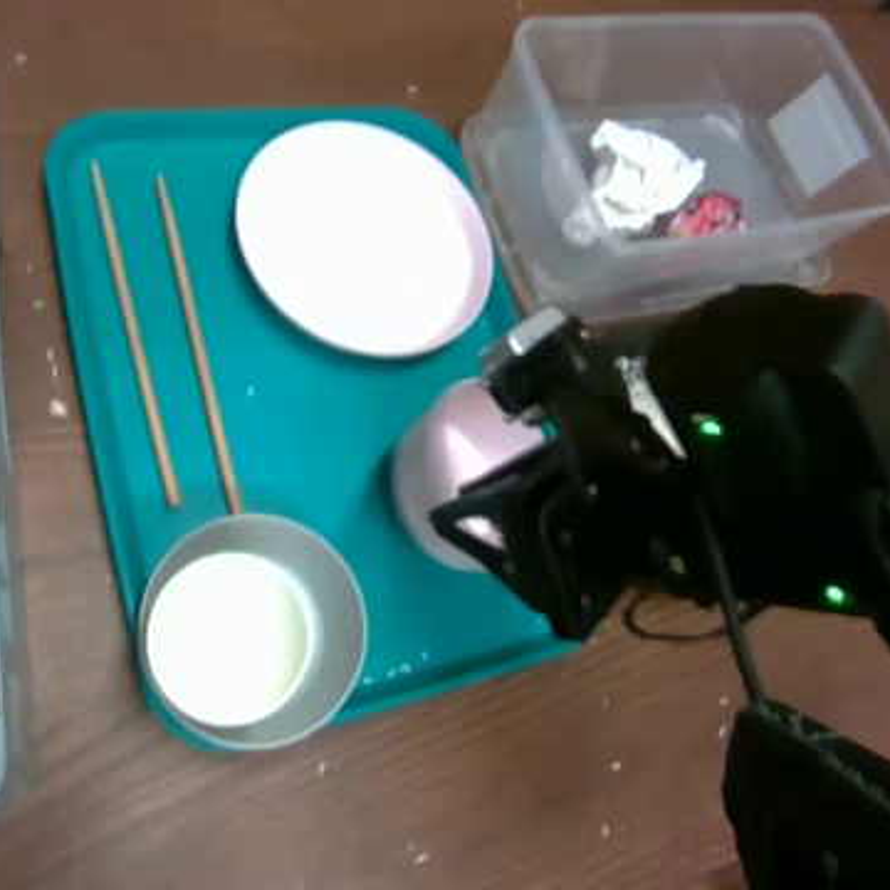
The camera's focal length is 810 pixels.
1. what's the side-to-side gap from the fingers to the small white bowl at (433,466)
Answer in metres.
right 0.051 m
2. camera to the small white bowl at (433,466) distance pls
Answer in metres.
0.470 m
